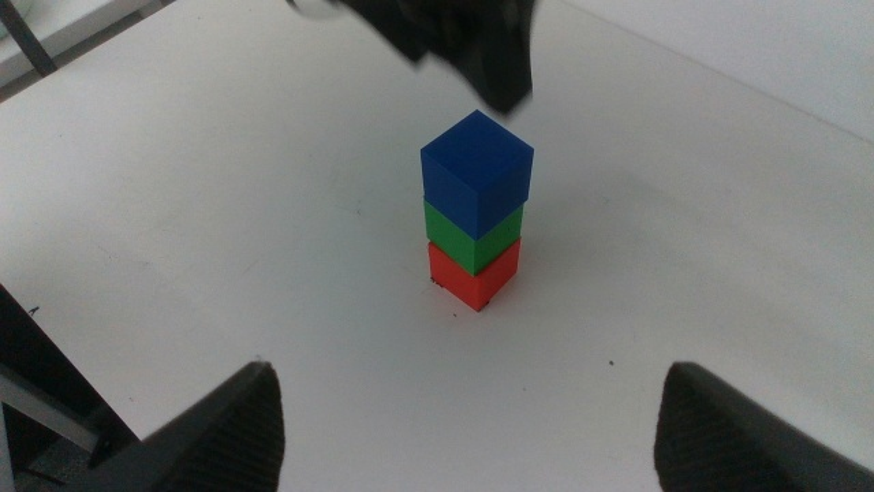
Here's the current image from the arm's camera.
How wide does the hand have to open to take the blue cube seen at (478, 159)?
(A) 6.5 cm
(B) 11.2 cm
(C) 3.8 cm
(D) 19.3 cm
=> A
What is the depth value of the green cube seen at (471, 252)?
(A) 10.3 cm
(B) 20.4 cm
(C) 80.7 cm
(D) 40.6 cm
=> D
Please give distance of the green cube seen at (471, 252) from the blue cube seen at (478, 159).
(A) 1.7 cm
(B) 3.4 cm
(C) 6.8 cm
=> C
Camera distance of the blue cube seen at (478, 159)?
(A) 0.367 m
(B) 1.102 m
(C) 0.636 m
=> A
